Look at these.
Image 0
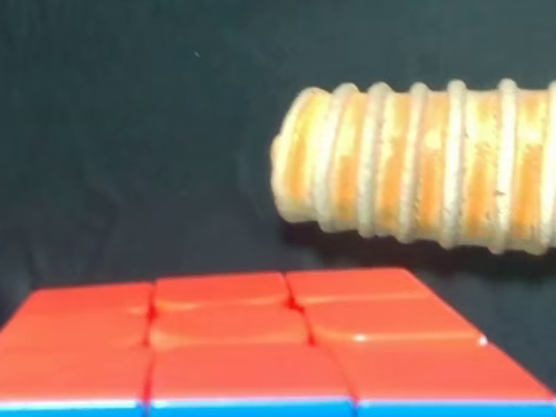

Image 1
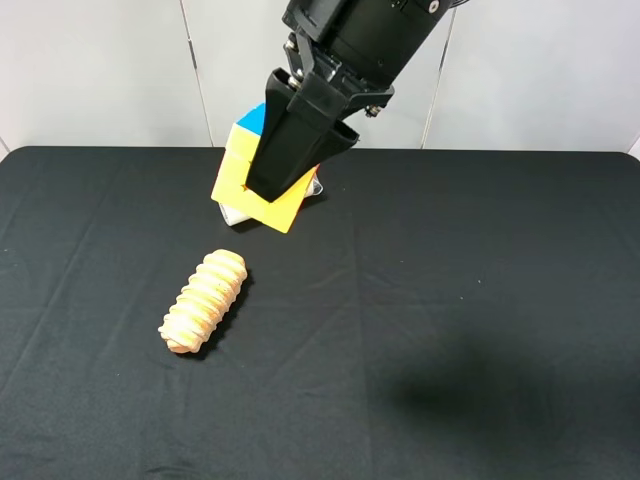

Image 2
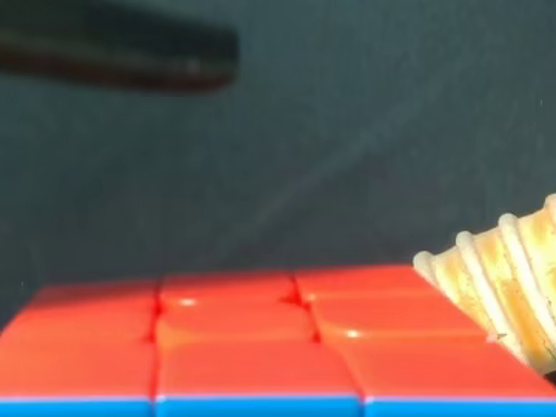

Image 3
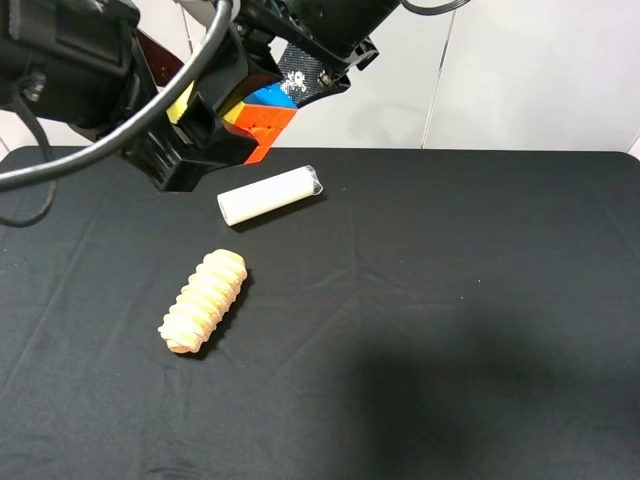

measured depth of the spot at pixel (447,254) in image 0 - 387 mm.
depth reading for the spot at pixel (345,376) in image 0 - 93 mm.
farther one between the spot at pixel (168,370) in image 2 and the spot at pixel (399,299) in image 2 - The spot at pixel (399,299) in image 2.
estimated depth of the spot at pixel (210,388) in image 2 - 87 mm.
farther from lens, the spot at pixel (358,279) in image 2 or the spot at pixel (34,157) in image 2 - The spot at pixel (34,157) in image 2.
